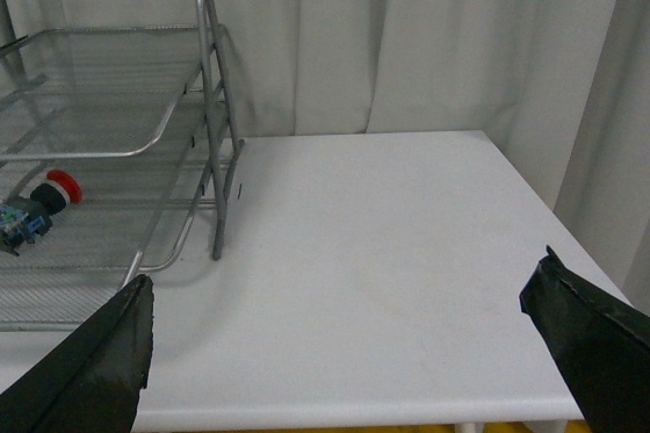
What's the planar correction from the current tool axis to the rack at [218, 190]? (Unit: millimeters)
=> Left: 87 mm, down: 217 mm.
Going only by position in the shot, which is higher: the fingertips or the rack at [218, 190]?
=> The rack at [218, 190].
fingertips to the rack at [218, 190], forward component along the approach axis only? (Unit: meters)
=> 0.377 m.
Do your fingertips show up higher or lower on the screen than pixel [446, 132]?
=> Lower.
